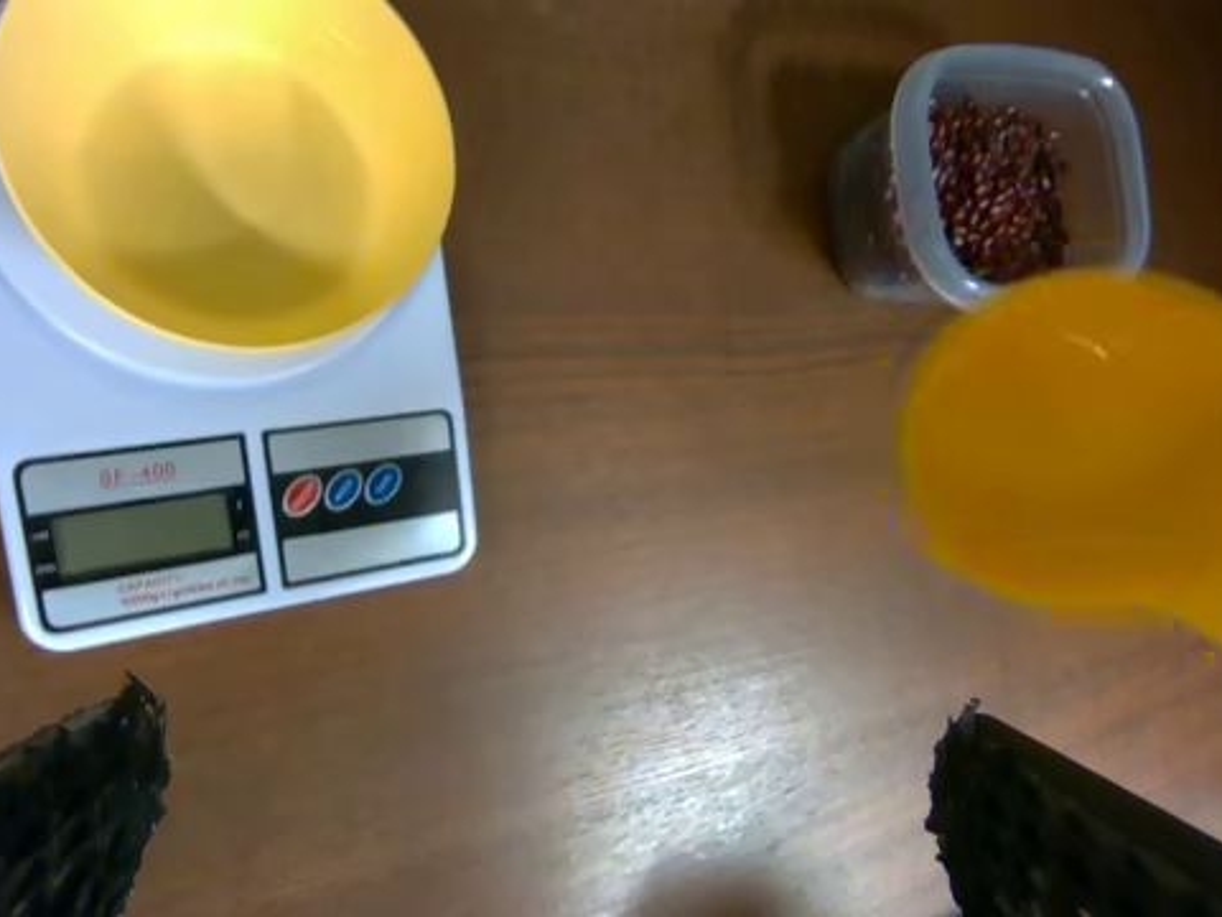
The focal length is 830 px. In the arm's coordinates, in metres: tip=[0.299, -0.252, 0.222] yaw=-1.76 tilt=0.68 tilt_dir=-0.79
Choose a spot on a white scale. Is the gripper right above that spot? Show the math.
White scale: pixel (133, 472)
Spot straight below the gripper: (303, 600)
Error right in the image ≈ -0.056 m
Error up in the image ≈ 0.043 m
Image right, in the arm's axes = (cos(yaw), sin(yaw)) = (cos(-1.76), sin(-1.76)) = (-0.188, -0.982)
Image up, in the arm's axes = (-sin(yaw), cos(yaw)) = (0.982, -0.188)
Move = error right × image right + error up × image up = -0.056 × (-0.188, -0.982) + 0.043 × (0.982, -0.188) = (0.053, 0.047) m
Goal = tip + move = (0.299, -0.252) + (0.053, 0.047) = (0.352, -0.205) m
Length of the move = √(0.053² + 0.047²) = 0.071 m
Lined up (within 0.02 m)? 0.071 ≥ 0.02, so no
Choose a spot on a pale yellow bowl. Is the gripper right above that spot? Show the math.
Pale yellow bowl: pixel (220, 159)
Spot straight below the gripper: (303, 600)
Error right in the image ≈ -0.035 m
Error up in the image ≈ 0.142 m
Image right, in the arm's axes = (cos(yaw), sin(yaw)) = (cos(-1.76), sin(-1.76)) = (-0.188, -0.982)
Image up, in the arm's axes = (-sin(yaw), cos(yaw)) = (0.982, -0.188)
Move = error right × image right + error up × image up = -0.035 × (-0.188, -0.982) + 0.142 × (0.982, -0.188) = (0.146, 0.008) m
Goal = tip + move = (0.299, -0.252) + (0.146, 0.008) = (0.445, -0.244) m
Length of the move = √(0.146² + 0.008²) = 0.146 m
Lined up (within 0.02 m)? 0.146 ≥ 0.02, so no
